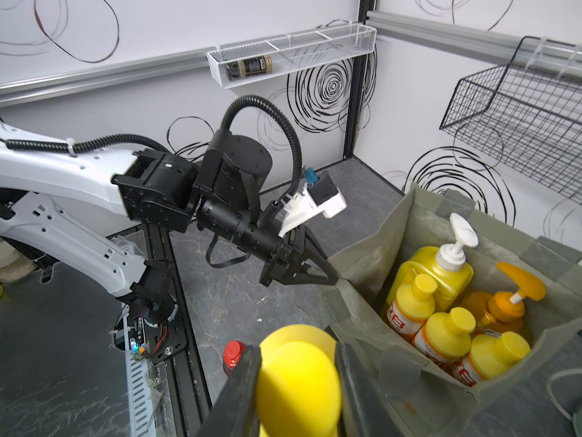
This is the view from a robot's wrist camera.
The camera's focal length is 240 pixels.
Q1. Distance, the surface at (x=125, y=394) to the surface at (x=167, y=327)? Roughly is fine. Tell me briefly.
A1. They're about 121 mm apart.

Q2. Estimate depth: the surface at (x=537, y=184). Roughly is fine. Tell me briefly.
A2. 518 mm.

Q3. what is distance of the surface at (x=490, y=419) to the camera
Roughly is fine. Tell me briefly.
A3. Looks like 416 mm.

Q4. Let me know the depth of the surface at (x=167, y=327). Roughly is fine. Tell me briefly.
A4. The depth is 537 mm.

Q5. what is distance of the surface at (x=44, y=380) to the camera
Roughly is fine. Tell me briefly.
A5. Looks like 491 mm.

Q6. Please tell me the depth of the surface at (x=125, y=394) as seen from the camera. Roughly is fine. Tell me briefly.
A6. Approximately 467 mm.

